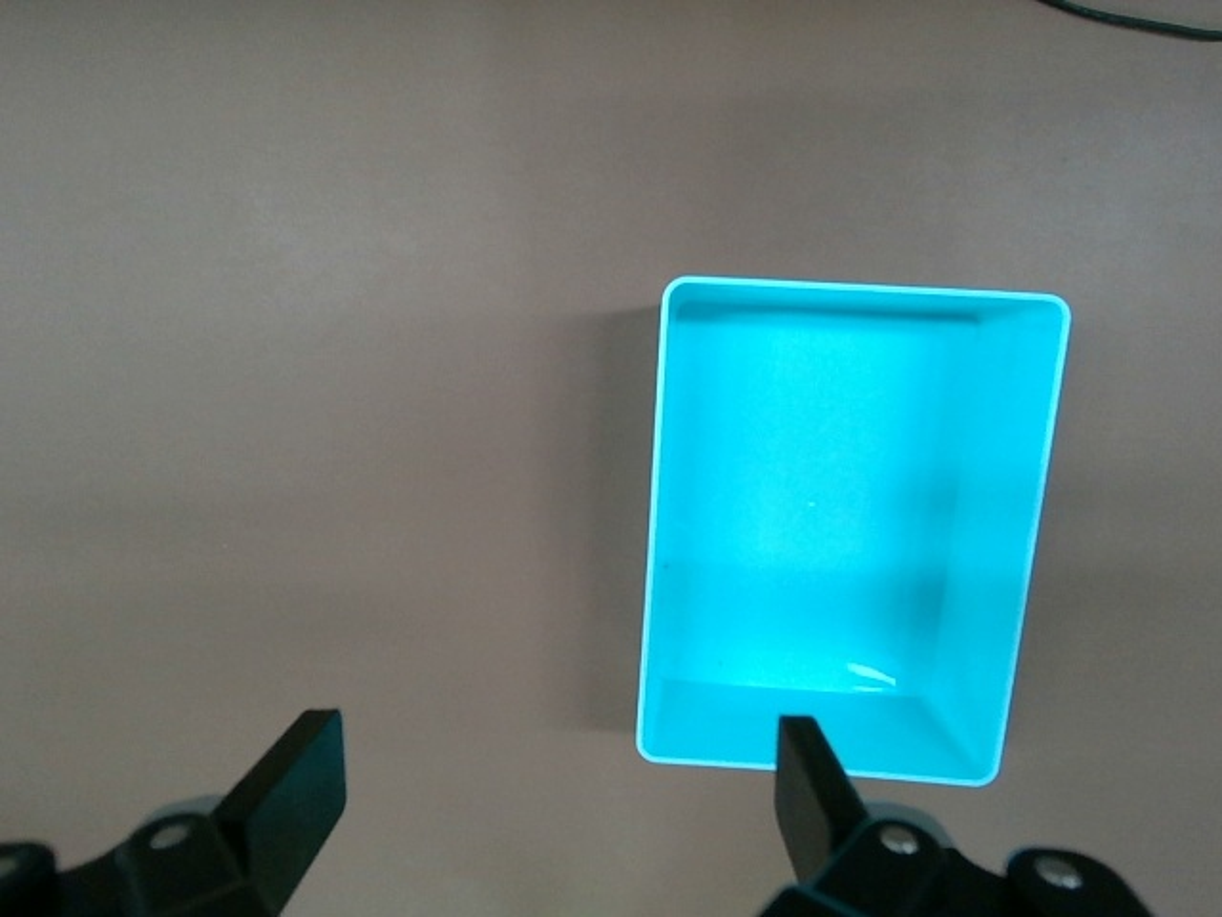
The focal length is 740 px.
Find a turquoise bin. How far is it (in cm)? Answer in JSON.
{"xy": [854, 434], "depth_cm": 54.5}
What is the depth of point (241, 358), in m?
0.565
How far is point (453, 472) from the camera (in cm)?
57.1
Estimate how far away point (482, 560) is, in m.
0.582
